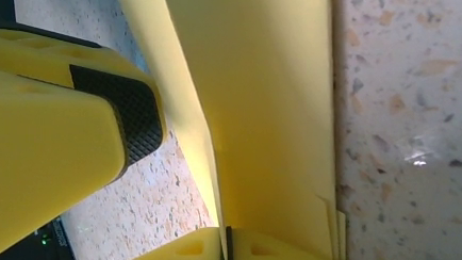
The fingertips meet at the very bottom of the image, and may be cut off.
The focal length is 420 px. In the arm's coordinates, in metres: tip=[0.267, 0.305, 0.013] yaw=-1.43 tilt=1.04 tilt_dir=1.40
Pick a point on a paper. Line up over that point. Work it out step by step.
Paper: at (243, 17)
Going straight down, the gripper lands at: (263, 238)
Gap right in the image ~ -0.001 m
Gap up in the image ~ 0.052 m
Image right, in the arm's axes = (cos(yaw), sin(yaw)) = (cos(-1.43), sin(-1.43)) = (0.140, -0.990)
Image up, in the arm's axes = (-sin(yaw), cos(yaw)) = (0.990, 0.140)
Move = gap right * image right + gap up * image up = -0.001 * (0.140, -0.990) + 0.052 * (0.990, 0.140) = (0.051, 0.008) m
Target = tip + move = (0.267, 0.305) + (0.051, 0.008) = (0.318, 0.313) m
Length of the move = sqrt(0.051**2 + 0.008**2) = 0.052 m
Lined up before the move (within 0.02 m)? 0.052 >= 0.02, so no
